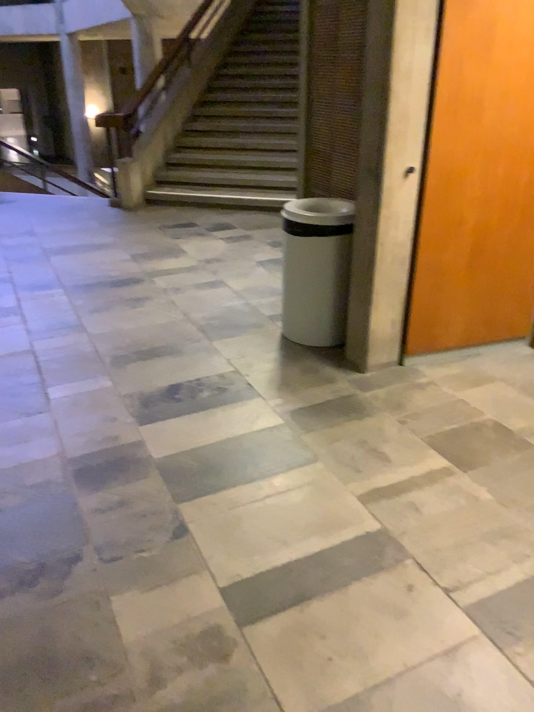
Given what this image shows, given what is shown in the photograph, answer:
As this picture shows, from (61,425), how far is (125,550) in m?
0.86

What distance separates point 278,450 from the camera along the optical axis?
241 cm

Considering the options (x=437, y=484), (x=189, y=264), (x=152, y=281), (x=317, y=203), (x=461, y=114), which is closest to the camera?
(x=437, y=484)

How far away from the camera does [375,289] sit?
9.21 ft

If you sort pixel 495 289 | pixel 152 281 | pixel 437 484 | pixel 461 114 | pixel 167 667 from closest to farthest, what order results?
pixel 167 667, pixel 437 484, pixel 461 114, pixel 495 289, pixel 152 281

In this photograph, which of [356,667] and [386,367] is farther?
[386,367]

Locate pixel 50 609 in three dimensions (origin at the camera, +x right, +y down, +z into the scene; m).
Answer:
(-0.62, 0.75, 1.70)

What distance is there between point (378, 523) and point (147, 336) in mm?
1870

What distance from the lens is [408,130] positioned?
8.27ft

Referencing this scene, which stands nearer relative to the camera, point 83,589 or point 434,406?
point 83,589

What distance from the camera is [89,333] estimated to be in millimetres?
3445

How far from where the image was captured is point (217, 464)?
233 centimetres

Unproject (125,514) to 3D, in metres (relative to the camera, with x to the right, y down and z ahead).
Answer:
(-0.49, 0.58, 2.06)

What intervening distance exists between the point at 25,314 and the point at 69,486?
73.3 inches

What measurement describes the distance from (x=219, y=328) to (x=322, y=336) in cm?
65

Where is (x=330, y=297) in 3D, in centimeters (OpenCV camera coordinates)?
(35, -27, 313)

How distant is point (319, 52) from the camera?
3383 mm

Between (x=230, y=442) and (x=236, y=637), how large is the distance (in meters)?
0.94

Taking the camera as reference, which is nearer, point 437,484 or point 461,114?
point 437,484

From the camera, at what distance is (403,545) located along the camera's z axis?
1.93 metres

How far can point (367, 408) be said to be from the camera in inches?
106

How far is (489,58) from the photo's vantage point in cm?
248

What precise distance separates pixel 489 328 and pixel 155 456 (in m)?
1.85
